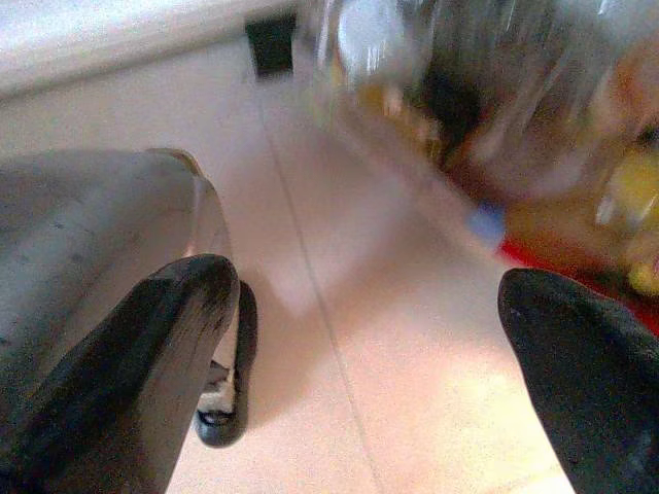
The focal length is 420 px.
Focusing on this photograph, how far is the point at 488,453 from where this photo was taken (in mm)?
528

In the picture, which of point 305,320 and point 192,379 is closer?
point 192,379

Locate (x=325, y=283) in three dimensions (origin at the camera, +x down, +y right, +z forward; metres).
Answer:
(0.055, -0.005, 0.555)

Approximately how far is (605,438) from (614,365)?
0.040ft

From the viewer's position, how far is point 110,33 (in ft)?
1.707

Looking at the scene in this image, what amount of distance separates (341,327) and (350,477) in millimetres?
185

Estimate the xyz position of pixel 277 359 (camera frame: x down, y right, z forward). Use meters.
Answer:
(0.152, -0.067, 0.539)

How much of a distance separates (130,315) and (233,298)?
3.7cm

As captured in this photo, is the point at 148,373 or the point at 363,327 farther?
the point at 363,327

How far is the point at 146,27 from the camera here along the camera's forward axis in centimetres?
53.5

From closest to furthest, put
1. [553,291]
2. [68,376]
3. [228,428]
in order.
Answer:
1. [68,376]
2. [553,291]
3. [228,428]

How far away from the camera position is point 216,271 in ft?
0.295

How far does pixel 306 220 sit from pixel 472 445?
0.360 m

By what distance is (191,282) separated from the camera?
3.07 inches

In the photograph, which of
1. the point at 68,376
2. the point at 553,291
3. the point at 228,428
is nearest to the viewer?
the point at 68,376

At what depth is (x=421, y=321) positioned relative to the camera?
547 mm

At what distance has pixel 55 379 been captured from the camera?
61 millimetres

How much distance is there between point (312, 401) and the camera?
0.532 m

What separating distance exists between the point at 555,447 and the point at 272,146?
0.539 metres

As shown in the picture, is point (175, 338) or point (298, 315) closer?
point (175, 338)

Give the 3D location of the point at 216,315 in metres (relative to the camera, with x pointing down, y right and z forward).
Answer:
(0.016, -0.025, 0.093)

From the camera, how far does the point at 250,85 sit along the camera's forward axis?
57.8 centimetres
